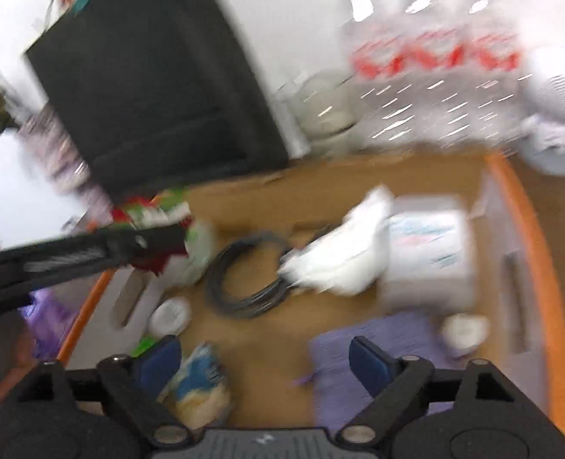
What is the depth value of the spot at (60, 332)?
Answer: 289 millimeters
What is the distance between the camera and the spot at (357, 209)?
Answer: 251 millimeters
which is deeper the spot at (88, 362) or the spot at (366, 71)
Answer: the spot at (366, 71)
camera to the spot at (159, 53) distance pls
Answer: 254 millimeters
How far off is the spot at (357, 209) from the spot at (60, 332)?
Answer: 343 millimeters
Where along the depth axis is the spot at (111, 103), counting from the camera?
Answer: 304 millimeters
